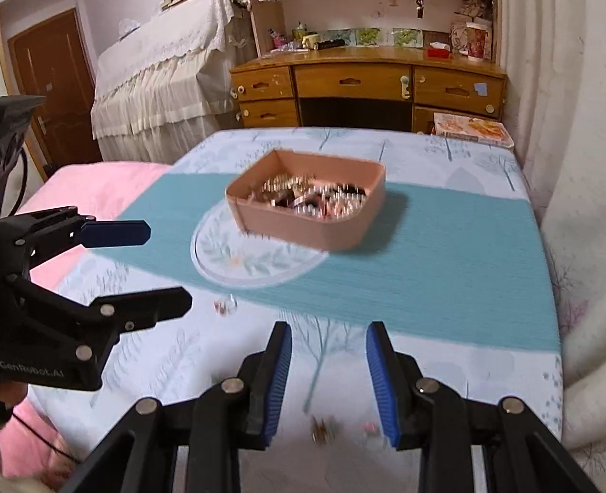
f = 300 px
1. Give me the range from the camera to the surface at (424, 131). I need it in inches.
40.1
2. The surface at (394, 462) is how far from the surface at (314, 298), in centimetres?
16.4
